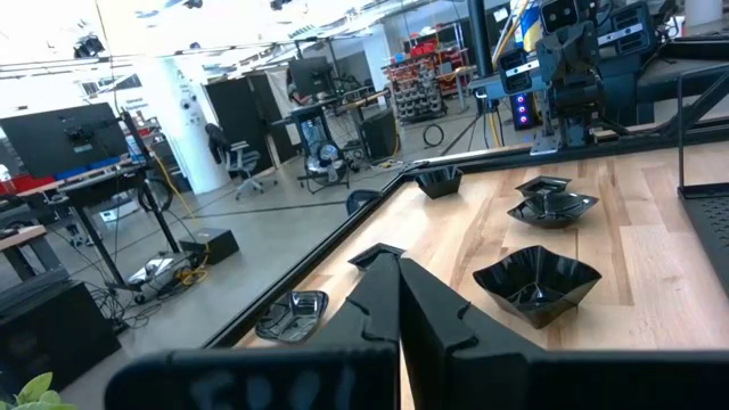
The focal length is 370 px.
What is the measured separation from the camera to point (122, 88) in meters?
4.444

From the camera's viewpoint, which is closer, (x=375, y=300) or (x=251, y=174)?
(x=375, y=300)

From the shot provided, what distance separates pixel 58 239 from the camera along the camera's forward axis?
135.03 inches

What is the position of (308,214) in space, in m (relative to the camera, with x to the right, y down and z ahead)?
(-0.590, 0.064, 3.649)

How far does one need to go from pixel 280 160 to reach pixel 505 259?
5.346m

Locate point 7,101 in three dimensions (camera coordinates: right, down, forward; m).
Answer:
(-3.683, -1.086, 3.736)

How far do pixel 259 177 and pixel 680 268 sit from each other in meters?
5.498

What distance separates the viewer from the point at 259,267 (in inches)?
113.32

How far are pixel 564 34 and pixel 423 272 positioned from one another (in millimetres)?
534

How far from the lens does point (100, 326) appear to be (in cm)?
226.5

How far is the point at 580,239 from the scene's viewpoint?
1.316ft

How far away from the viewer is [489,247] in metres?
0.453

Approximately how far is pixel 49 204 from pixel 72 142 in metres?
0.444

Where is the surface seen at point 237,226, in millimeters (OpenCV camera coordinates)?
(-1455, 199, 4113)

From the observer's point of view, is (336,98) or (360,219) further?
(336,98)

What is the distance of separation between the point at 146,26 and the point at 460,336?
5.406 m

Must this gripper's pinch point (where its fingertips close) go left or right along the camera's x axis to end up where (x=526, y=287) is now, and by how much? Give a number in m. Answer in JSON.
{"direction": "right", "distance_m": 0.146}

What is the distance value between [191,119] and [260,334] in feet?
16.594

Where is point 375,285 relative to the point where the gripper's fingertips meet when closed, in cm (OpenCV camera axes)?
(-0.8, -0.1, -2.5)

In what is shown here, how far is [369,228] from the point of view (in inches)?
25.11

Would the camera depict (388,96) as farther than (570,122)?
Yes

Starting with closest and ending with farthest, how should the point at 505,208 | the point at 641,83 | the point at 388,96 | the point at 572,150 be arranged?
1. the point at 505,208
2. the point at 572,150
3. the point at 641,83
4. the point at 388,96

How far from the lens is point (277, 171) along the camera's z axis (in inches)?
218.12

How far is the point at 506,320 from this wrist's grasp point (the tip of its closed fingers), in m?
0.264

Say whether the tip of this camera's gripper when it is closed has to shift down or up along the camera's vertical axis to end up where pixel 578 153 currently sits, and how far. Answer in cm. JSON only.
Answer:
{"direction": "up", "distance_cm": 11.0}

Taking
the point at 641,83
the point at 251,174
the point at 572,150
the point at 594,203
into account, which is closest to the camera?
the point at 594,203

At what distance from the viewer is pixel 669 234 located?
1.172ft
